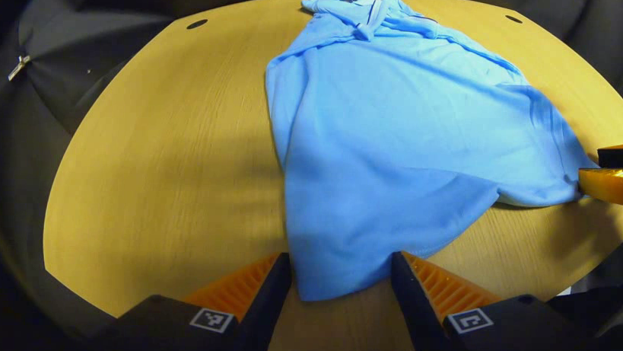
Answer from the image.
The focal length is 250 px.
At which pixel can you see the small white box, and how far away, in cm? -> not in this picture
Distance between the surface at (293, 36) and the surface at (445, 228) please -> about 35.4 cm
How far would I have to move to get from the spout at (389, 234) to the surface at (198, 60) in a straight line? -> spout not found
Point to the light blue shirt. -> (389, 133)
is the round wooden table at (160, 163) further away than 8.9 cm from cam -> yep
